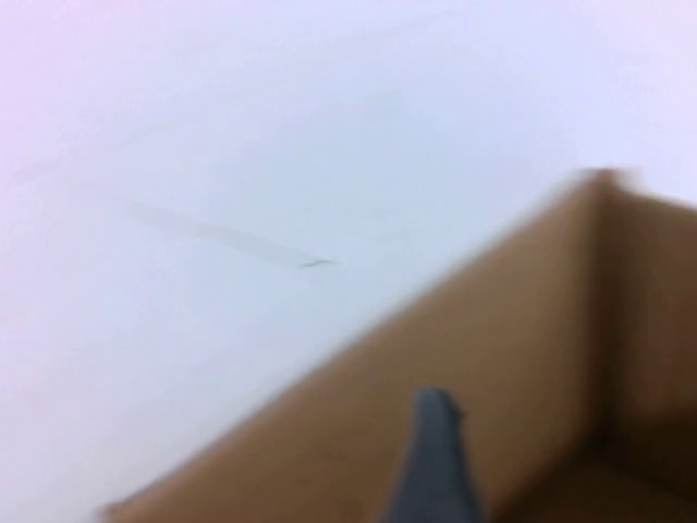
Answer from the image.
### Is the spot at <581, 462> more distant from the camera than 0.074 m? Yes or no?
yes

